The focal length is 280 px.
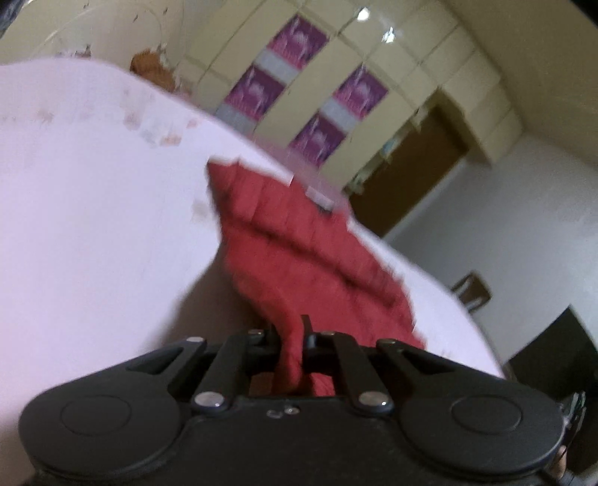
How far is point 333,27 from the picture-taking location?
6.156ft

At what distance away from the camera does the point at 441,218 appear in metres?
3.26

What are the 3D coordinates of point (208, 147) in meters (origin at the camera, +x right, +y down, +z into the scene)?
(-0.163, -0.205, 0.490)

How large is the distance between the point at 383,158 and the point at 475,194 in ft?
4.26

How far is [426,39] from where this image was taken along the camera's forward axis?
187.6cm

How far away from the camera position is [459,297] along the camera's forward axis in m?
2.47

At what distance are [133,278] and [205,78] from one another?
2.63m

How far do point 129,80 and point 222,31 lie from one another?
2126 millimetres

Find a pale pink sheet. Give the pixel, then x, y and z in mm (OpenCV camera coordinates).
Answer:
[93, 206], at (-191, -47, 214)

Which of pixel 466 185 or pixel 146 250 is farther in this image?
pixel 466 185

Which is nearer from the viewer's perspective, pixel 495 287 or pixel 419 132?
pixel 495 287

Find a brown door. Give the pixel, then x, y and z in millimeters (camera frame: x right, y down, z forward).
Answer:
[407,172], at (1460, -1065, 3274)

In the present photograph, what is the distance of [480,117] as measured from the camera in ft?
7.83

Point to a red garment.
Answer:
(299, 247)

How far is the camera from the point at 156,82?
1.36 meters

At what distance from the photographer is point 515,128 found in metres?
2.39

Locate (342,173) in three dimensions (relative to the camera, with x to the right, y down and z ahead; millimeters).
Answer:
(512, -847, 2784)

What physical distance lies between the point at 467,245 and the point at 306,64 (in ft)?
8.42

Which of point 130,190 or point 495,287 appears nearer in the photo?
point 130,190

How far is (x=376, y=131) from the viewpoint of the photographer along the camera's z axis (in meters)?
2.51
